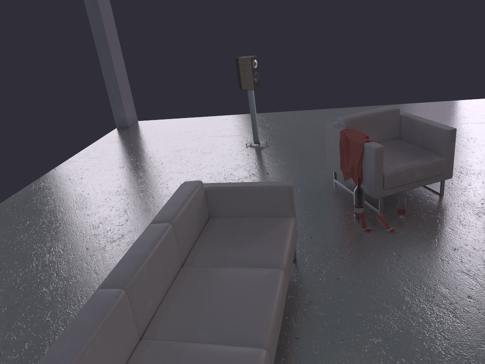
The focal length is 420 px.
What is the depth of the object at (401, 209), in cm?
409.6
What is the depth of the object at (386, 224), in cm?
400.2
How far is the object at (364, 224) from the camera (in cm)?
405.7
